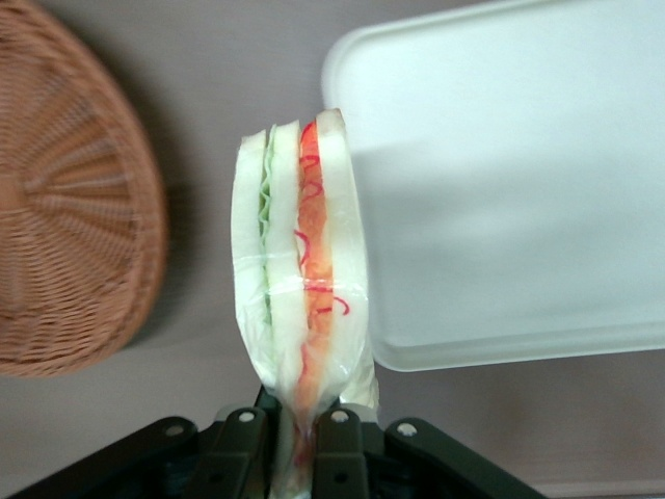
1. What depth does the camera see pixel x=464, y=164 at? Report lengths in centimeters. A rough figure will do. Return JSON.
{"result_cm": 30}
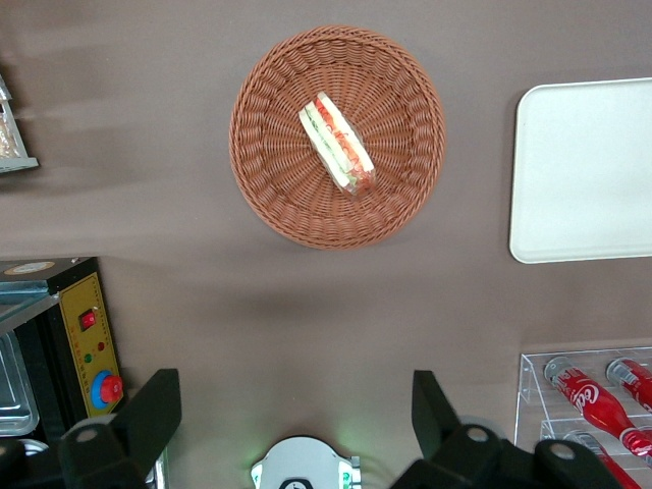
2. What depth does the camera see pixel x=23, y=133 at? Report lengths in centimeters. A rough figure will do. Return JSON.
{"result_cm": 59}
